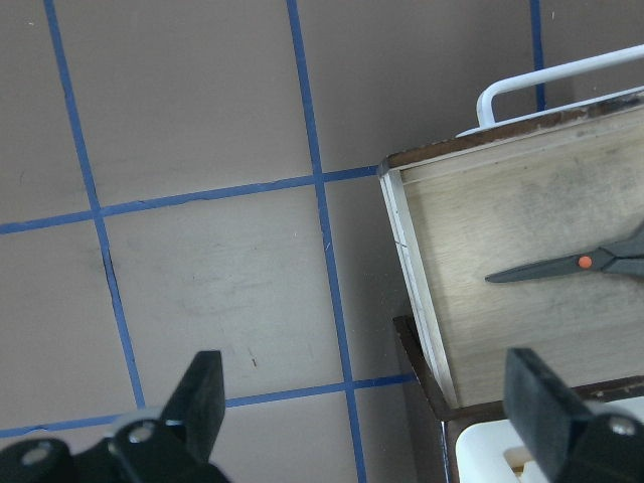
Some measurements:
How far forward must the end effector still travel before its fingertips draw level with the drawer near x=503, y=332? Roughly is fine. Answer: 23 centimetres.
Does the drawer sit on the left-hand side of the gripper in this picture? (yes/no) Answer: no
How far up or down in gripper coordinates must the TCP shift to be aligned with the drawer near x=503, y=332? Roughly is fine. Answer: Down by 9 centimetres.
